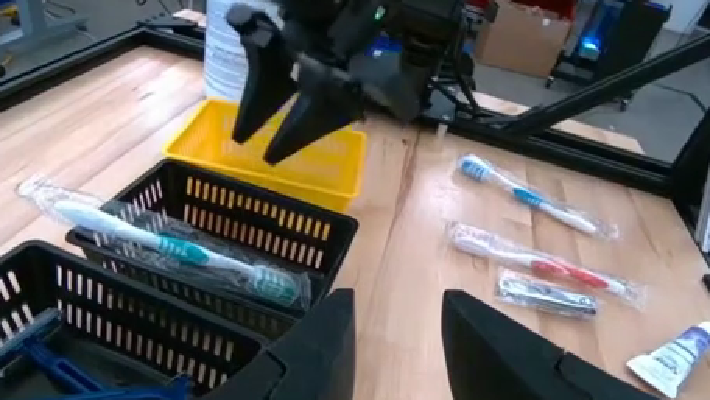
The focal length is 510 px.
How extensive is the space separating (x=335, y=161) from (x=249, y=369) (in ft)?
1.376

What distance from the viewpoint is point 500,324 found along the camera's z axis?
84 mm

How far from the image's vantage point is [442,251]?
0.449 metres

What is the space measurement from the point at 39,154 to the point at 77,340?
0.221 meters

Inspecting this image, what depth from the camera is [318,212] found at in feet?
1.203

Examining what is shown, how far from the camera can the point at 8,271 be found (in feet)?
0.898

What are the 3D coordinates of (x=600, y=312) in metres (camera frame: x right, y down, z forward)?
(0.210, 0.096, 0.424)

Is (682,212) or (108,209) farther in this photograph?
(682,212)

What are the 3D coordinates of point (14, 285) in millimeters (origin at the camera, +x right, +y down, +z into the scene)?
(-190, 48, 277)

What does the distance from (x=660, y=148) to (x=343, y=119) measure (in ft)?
10.544

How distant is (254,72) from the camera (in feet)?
1.281

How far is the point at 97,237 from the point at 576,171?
0.565m

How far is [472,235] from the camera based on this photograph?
47.0cm

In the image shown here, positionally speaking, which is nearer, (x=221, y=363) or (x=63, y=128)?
(x=221, y=363)

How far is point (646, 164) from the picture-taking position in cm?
67.0

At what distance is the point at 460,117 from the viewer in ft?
2.172

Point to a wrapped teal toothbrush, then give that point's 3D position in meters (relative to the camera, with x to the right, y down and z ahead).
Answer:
(165, 243), at (-0.116, 0.027, 0.308)

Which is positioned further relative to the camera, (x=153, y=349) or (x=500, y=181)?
(x=500, y=181)
